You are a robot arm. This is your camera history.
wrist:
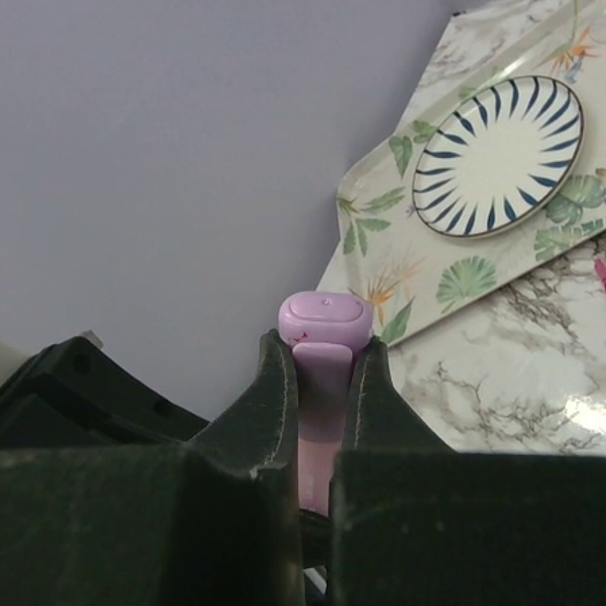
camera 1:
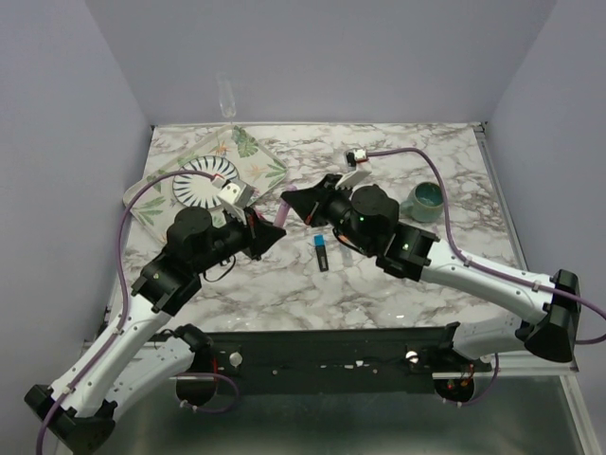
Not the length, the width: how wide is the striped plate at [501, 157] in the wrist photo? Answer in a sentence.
The striped plate at [501, 157] in the wrist photo measures 20.3 cm across.
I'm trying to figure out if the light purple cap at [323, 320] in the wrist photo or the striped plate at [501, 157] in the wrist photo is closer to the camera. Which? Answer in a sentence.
Looking at the light purple cap at [323, 320] in the wrist photo and the striped plate at [501, 157] in the wrist photo, what sits nearer the lens is the light purple cap.
